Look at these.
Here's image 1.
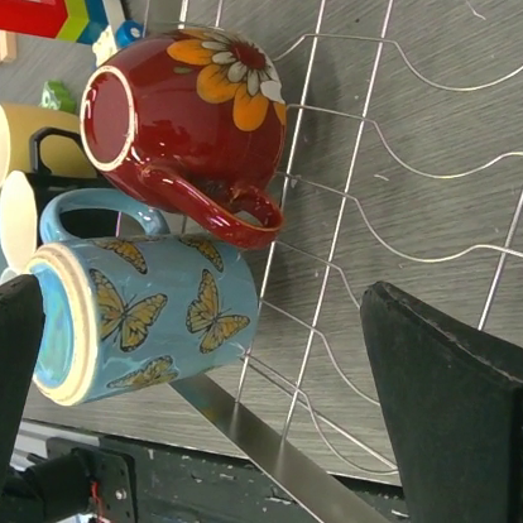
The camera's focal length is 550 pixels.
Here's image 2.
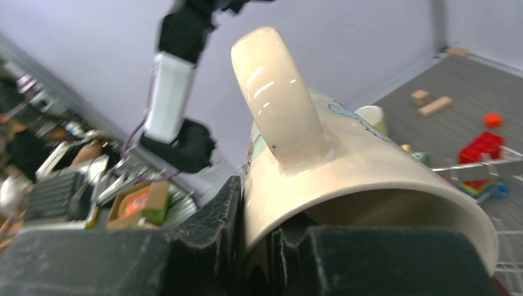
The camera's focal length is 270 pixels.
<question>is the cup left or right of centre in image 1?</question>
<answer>left</answer>
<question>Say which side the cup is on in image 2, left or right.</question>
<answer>right</answer>
